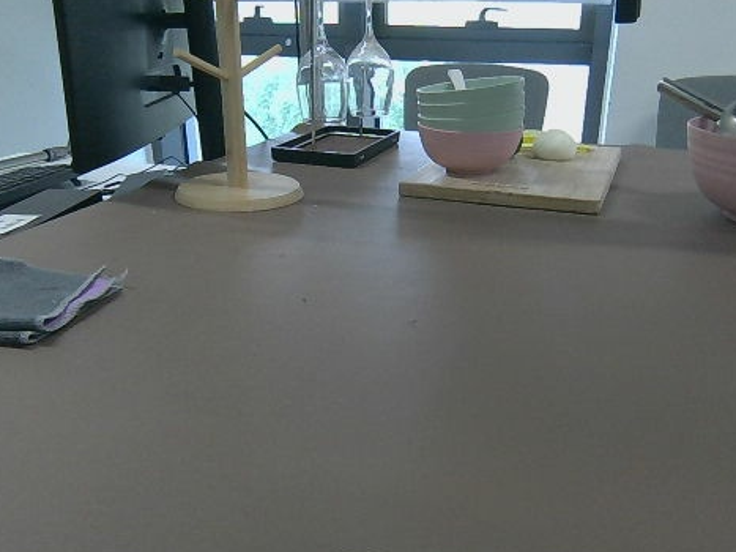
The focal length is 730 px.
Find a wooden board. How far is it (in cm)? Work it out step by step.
Location: (572, 185)
Edges: (401, 180), (610, 180)
Size in the image = 610 - 401 = 209 px
Physical size ≈ 25.6 cm
Distance = focal length × physical size / size in the image = 730 × 25.6 / 209 = 89.4 cm
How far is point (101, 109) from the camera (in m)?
0.844
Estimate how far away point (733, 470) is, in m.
0.374
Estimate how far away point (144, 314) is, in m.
0.544
